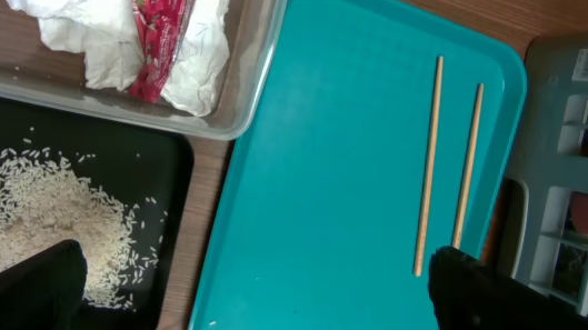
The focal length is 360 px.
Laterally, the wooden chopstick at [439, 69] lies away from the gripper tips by 19.5 centimetres right.
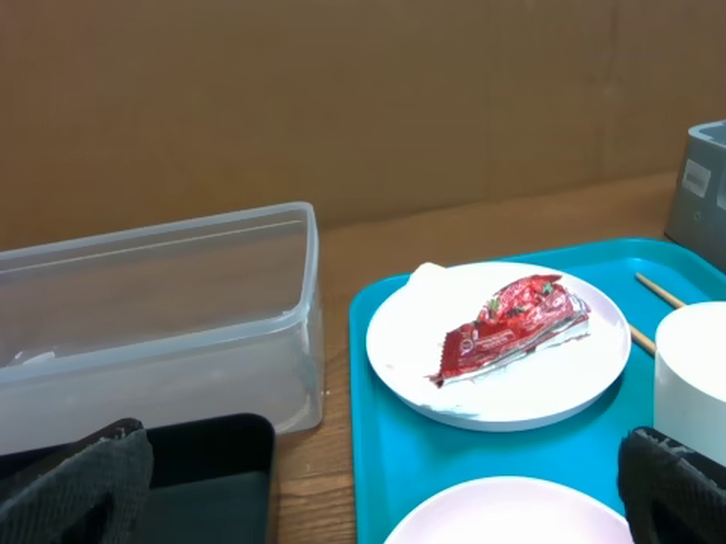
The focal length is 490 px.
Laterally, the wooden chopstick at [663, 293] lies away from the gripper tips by 22.3 centimetres right.
